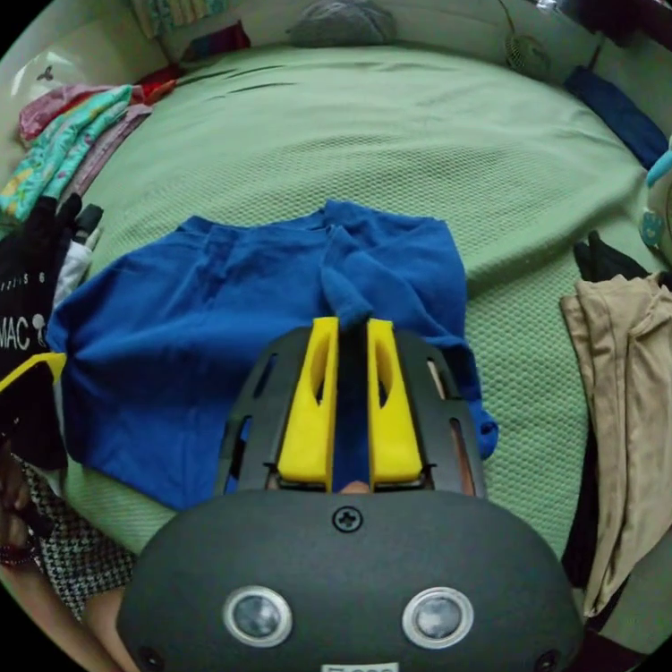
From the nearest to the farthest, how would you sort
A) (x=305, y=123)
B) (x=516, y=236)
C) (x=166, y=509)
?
1. (x=166, y=509)
2. (x=516, y=236)
3. (x=305, y=123)

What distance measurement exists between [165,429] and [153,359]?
0.07m

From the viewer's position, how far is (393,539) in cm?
4.2

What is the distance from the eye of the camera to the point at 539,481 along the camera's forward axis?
0.16 metres

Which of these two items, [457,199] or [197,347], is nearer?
[197,347]

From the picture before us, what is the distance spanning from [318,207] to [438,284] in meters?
0.17

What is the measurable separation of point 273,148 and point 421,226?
26.3 cm

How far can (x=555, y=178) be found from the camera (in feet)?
0.84

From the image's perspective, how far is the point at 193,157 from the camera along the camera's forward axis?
1.095 feet

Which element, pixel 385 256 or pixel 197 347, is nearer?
pixel 197 347

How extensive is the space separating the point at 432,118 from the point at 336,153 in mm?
219

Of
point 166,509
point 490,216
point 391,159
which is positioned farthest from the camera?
point 391,159

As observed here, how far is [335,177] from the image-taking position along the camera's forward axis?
10.84 inches

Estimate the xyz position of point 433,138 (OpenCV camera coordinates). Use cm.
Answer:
(14.5, -30.7, 29.5)

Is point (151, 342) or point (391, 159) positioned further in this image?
point (391, 159)

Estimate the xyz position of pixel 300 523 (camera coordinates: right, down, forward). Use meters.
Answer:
(-0.009, 0.041, 0.046)

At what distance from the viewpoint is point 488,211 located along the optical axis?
0.25m

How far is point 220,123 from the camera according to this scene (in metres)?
0.37

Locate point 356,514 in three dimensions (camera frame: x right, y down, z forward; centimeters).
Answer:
(0.4, 4.0, 4.7)

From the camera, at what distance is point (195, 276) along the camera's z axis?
23.5 cm

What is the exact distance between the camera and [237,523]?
0.04 m

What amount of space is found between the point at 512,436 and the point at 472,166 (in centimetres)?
34.7

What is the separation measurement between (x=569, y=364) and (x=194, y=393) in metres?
0.37
